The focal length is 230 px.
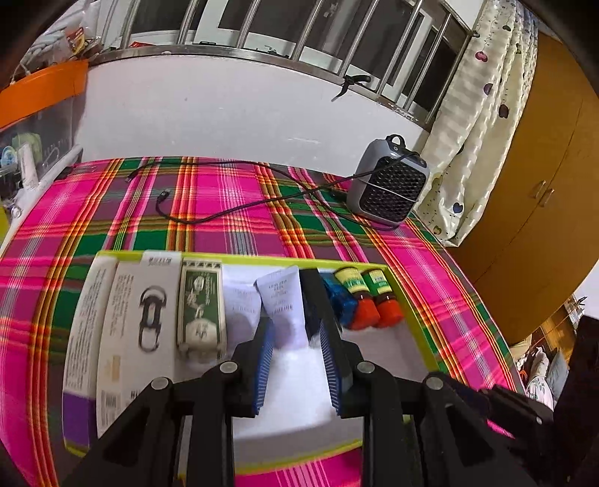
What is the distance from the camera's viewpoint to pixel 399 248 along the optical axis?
0.342 meters

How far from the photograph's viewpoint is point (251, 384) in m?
0.072

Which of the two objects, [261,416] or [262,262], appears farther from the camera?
[262,262]

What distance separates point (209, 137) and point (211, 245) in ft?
1.326

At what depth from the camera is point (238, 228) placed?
0.252 m

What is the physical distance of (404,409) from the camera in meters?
0.064

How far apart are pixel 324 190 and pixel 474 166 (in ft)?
2.193

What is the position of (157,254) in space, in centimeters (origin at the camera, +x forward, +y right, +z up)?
(14.1, -9.9, 0.6)

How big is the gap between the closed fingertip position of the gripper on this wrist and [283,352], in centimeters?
5.1

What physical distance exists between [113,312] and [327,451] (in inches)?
6.16

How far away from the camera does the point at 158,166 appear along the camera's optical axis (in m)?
0.301

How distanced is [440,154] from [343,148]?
1.173ft

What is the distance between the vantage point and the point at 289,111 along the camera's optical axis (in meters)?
0.494

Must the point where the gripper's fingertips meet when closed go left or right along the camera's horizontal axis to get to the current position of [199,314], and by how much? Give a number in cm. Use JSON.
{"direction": "left", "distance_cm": 6.1}

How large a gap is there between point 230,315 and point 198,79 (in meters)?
0.514

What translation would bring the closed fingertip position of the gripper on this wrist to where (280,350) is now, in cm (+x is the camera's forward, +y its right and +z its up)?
(3.7, -1.3, -3.2)

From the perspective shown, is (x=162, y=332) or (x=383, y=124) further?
(x=383, y=124)

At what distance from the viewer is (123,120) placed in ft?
1.118

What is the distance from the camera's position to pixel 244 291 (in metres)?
0.191

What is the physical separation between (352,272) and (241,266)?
101mm

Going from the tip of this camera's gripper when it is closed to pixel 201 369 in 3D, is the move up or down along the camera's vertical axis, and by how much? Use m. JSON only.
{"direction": "down", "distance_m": 0.039}

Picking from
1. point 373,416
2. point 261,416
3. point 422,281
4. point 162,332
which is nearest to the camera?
point 373,416

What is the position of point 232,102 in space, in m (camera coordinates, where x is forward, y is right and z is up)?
(0.429, -0.152, 0.377)

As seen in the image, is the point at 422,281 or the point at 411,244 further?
the point at 411,244

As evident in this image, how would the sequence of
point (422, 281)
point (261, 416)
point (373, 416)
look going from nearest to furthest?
point (373, 416), point (261, 416), point (422, 281)

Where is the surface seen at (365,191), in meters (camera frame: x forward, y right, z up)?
(0.329, 0.105, 0.109)

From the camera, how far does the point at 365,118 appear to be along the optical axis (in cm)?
57.0
